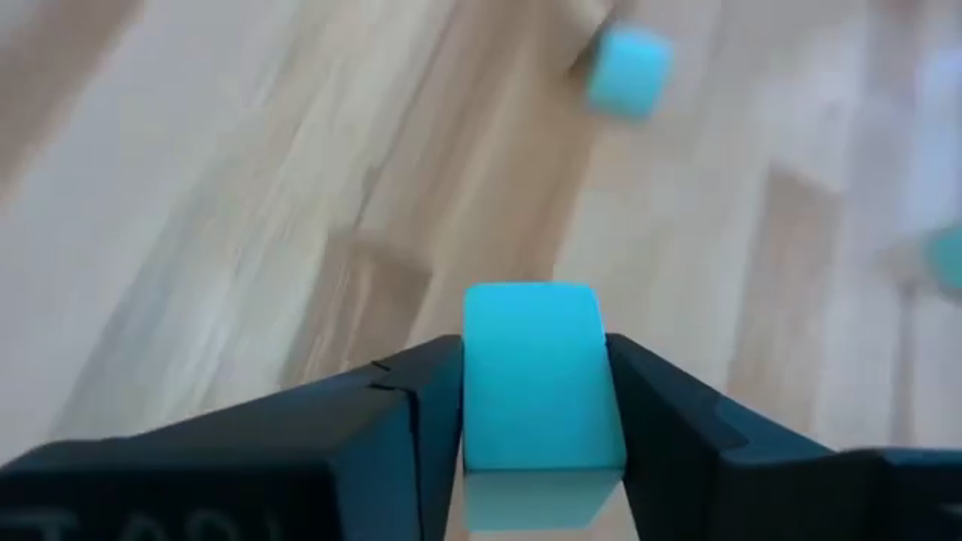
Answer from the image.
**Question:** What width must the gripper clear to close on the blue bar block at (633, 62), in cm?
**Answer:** around 3.2 cm

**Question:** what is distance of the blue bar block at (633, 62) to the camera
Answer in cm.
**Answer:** around 20.3 cm

